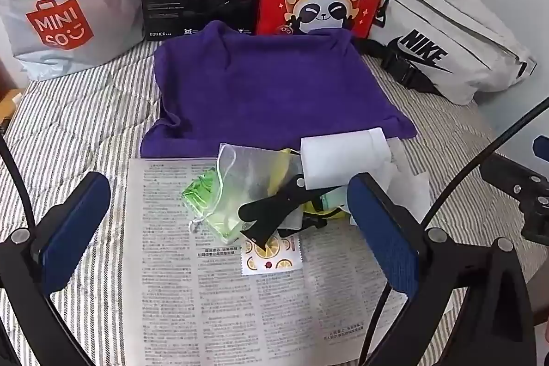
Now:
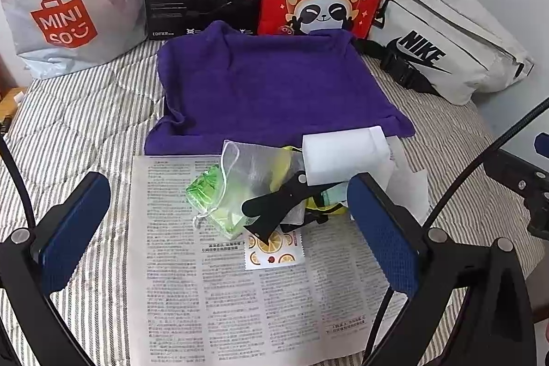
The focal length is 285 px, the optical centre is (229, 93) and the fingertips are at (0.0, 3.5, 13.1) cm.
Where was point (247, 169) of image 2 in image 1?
[244, 172]
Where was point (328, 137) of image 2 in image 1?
[327, 140]
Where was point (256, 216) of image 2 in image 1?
[253, 221]
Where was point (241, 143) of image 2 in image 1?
[238, 146]
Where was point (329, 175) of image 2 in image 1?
[328, 179]
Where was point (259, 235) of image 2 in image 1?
[256, 240]
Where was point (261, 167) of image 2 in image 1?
[258, 170]
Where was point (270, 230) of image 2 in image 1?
[267, 235]
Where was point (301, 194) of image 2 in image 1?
[300, 198]
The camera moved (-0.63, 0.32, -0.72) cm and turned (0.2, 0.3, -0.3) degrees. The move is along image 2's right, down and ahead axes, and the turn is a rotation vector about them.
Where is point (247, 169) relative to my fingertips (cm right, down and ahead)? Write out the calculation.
Same point in image 1: (244, 172)
Lens distortion: small
Without the rotation = (244, 172) rotated by (-0.2, -0.3, 0.3) degrees = (242, 173)
Disparity in x = 242 - 247 = -5 px, too small to triangulate
Depth by eye ≈ 30.8 cm
Right of the camera ≈ 2.0 cm
Down from the camera ≈ 8.4 cm
From the fingertips = (right, down, depth) - fingertips = (2.0, 8.4, 30.8) - (0.0, 3.5, 13.1) = (2.0, 4.9, 17.7) cm
Would closing now pinch that exact spot? no
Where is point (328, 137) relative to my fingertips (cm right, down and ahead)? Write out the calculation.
Same point in image 1: (327, 140)
Lens distortion: small
Without the rotation = (327, 140) rotated by (-0.2, -0.3, 0.3) degrees = (325, 141)
Disparity in y = 141 - 137 = 4 px, too small to triangulate
Depth by eye ≈ 29.7 cm
Right of the camera ≈ 10.9 cm
Down from the camera ≈ 4.9 cm
From the fingertips = (right, down, depth) - fingertips = (10.9, 4.9, 29.7) - (0.0, 3.5, 13.1) = (10.9, 1.4, 16.6) cm
Would closing now pinch that exact spot? no
